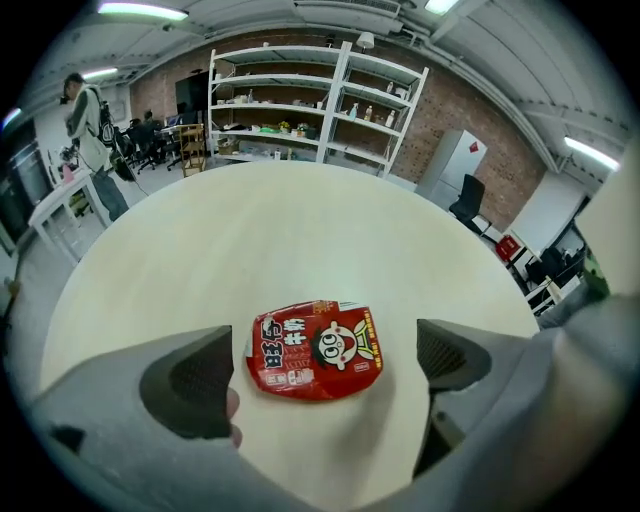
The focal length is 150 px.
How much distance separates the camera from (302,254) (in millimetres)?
179

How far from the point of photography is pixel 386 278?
0.182m

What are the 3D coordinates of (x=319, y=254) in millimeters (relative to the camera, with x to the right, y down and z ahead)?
(-7, 2, 185)

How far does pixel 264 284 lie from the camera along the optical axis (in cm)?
14.2

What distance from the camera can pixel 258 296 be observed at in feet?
0.433

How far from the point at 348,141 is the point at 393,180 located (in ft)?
3.569

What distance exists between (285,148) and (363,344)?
3152 millimetres

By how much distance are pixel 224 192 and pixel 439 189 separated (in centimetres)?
279.2

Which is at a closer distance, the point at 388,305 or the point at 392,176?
the point at 388,305

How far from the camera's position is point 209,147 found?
233.6cm

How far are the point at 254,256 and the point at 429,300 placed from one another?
22.5cm

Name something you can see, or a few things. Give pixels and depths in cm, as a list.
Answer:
- flattened red packet [315,349]: 9.4 cm

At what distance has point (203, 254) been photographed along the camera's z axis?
0.146 meters

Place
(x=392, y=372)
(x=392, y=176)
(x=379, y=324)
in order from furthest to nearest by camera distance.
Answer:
(x=392, y=176) > (x=379, y=324) > (x=392, y=372)

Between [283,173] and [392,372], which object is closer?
[392,372]

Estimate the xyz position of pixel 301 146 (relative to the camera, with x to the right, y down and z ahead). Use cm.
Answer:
(-42.4, -191.7, 237.5)

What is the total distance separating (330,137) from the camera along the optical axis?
76.30 inches

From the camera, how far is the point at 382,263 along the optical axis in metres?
0.199
